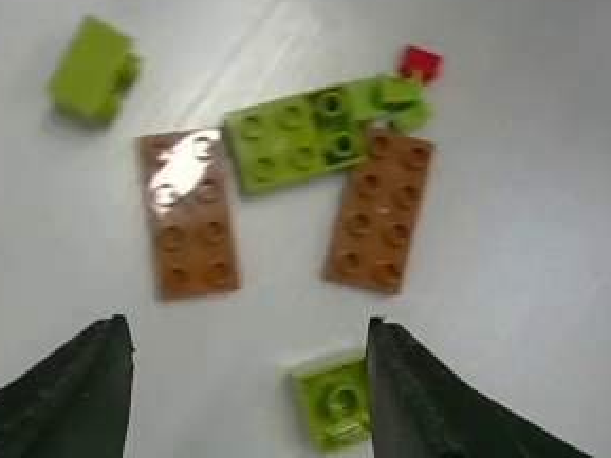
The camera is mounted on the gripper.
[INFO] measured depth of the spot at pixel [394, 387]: 5 in.
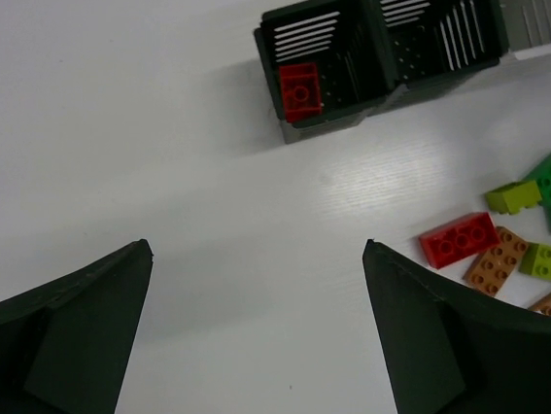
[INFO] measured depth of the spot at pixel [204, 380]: 15 in.
